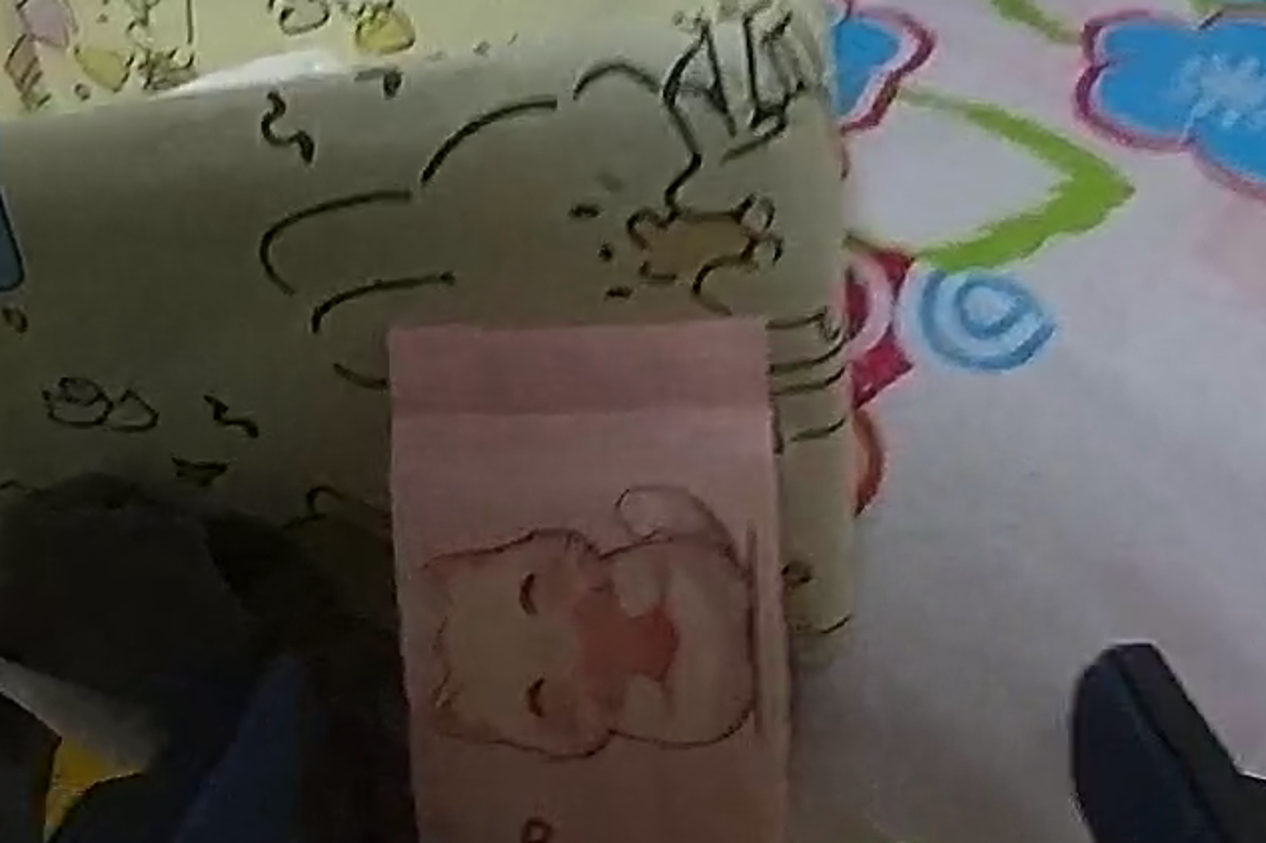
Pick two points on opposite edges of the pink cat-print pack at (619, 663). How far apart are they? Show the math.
Real size: about 3.9 cm
Edges: (406, 678), (785, 653)
Size in pixels = sqrt((785 - 406)^2 + (678 - 653)^2) = 380 px
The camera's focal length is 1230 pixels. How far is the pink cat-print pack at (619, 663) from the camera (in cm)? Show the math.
Depth = focal length * real size / size in pixels = 1230 * 3.9 / 380 = 12.6 cm
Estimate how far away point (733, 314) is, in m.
0.123
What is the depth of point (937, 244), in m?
0.237
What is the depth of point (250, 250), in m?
0.116
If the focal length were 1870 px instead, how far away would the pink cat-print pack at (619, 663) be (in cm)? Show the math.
Depth = focal length * real size / size in pixels = 1870 * 3.9 / 380 = 19.2 cm
